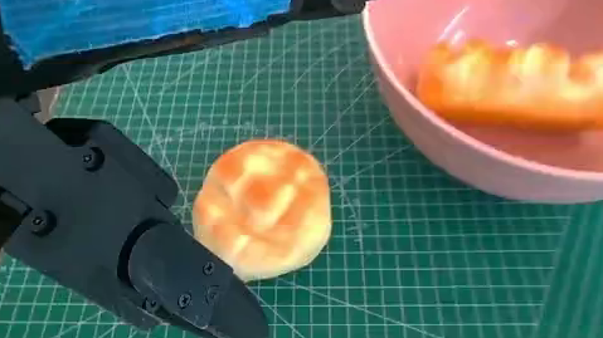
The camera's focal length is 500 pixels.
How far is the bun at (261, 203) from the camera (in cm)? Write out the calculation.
Real size ≈ 7.5 cm
Edge pixels: (214, 161), (318, 254)
Apparent size = √((318 - 214)² + (254 - 161)²) = 140 px
Depth = focal length · real size / apparent size = 500 · 7.5 / 140 = 26.8 cm
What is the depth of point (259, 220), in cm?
24.8
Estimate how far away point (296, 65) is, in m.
0.361
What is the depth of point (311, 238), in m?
0.252
